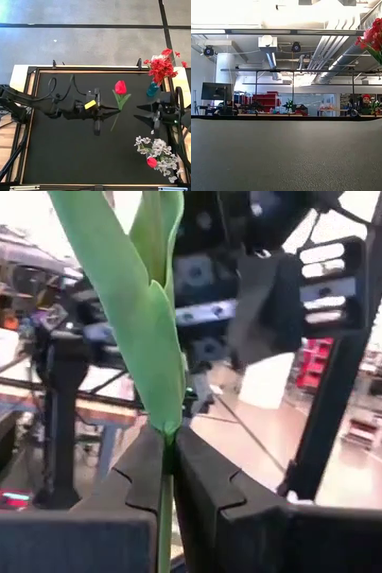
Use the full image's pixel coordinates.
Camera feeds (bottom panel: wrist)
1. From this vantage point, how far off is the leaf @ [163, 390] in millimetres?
100
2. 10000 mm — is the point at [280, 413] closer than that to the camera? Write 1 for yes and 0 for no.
1
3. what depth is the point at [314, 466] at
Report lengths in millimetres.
511
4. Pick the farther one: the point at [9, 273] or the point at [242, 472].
point at [9, 273]
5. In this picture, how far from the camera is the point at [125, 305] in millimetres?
92
